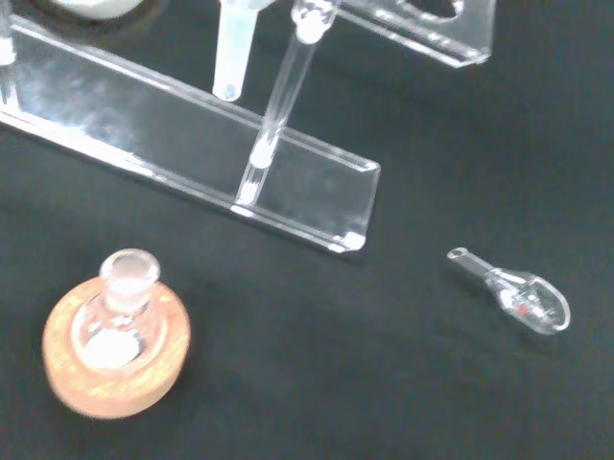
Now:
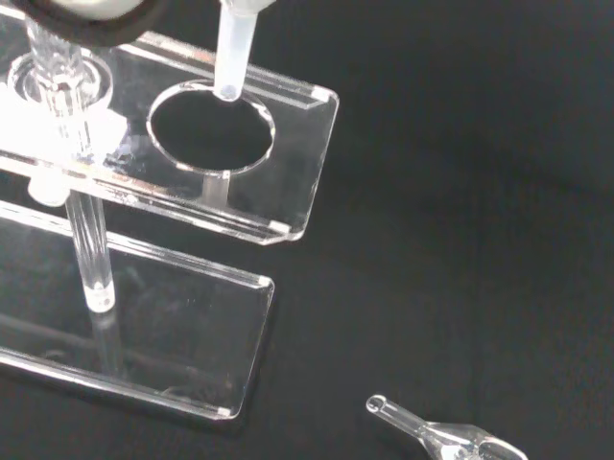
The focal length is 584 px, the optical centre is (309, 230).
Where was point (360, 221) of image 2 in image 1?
[436, 137]
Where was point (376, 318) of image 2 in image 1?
[452, 202]
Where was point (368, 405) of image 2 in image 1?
[449, 255]
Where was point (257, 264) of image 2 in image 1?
[364, 154]
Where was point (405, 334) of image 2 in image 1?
[473, 216]
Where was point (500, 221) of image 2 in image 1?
[539, 152]
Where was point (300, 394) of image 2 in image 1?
[401, 242]
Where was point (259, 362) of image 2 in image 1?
[371, 217]
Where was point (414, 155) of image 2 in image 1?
[474, 97]
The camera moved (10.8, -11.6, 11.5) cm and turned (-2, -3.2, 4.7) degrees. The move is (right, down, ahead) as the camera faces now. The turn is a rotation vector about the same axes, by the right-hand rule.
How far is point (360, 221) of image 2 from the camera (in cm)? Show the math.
Match in image 1: (436, 137)
Lens distortion: small
With the camera's turn undone = (436, 137) rotated by (2, 3.2, -4.7) degrees = (462, 103)
Parallax in y = 103 - 221 = -118 px
Pixels from centre = 103 - 230 = -127 px
Depth = (focal length * move down - pixels from centre * move ahead) / parallax = (584 * (-11.6) - (-127) * 11.5) / (-118) = (-6774.4 - (-1460.5)) / (-118) = -5313.9 / (-118) = 45.0 cm
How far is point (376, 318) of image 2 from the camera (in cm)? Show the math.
Match in image 1: (452, 202)
Lens distortion: small
With the camera's turn undone = (452, 202) rotated by (2, 3.2, -4.7) degrees = (484, 168)
Parallax in y = 168 - 318 = -150 px
Pixels from centre = 168 - 230 = -62 px
Depth = (focal length * move down - pixels from centre * move ahead) / parallax = (584 * (-11.6) - (-62) * 11.5) / (-150) = (-6774.4 - (-713)) / (-150) = -6061.4 / (-150) = 40.4 cm
